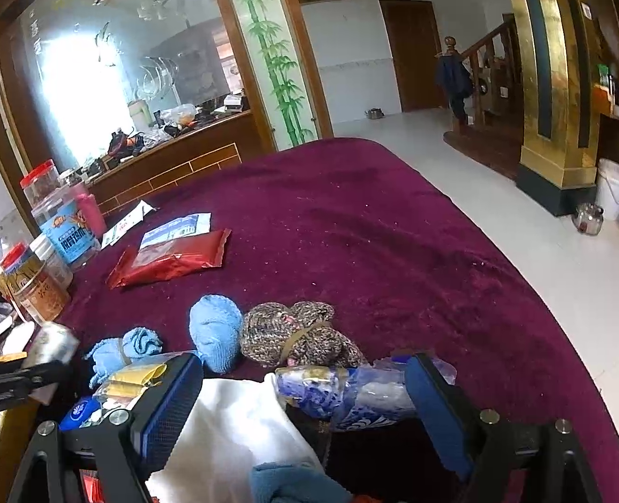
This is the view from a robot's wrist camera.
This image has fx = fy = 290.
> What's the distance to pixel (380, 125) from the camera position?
~3.55 m
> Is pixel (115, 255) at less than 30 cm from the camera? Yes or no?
No
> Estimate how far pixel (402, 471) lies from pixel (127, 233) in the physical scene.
~0.58 m
